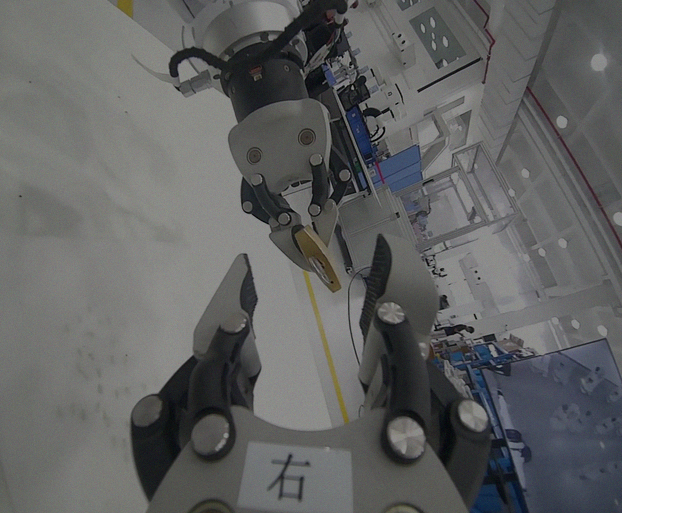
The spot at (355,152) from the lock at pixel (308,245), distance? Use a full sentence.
The Euclidean distance from the spot at (355,152) to the lock at pixel (308,245) measures 324.5cm.
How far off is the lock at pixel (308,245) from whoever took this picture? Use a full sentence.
From the lens, the lock at pixel (308,245) is about 17.2cm away.
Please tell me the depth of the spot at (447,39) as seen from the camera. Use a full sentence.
The image puts the spot at (447,39) at a depth of 540.9cm.
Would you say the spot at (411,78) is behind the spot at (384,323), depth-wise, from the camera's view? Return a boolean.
true
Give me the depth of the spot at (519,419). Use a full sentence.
The range from the camera to the spot at (519,419) is 181.8cm.
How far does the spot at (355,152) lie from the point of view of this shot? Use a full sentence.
From where the picture was taken, the spot at (355,152) is about 312.9cm away.
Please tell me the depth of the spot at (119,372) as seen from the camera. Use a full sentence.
Relative to the camera, the spot at (119,372) sits at a depth of 23.7cm.
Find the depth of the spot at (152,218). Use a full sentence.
The spot at (152,218) appears at a camera distance of 33.3cm.
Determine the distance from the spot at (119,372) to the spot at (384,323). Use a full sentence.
The spot at (384,323) lies at a distance from the spot at (119,372) of about 27.4cm.
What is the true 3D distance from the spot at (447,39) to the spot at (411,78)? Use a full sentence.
Between the spot at (447,39) and the spot at (411,78), the distance is 100.7cm.
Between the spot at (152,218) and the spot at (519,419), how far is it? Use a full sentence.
The vector from the spot at (519,419) to the spot at (152,218) has a length of 255.7cm.
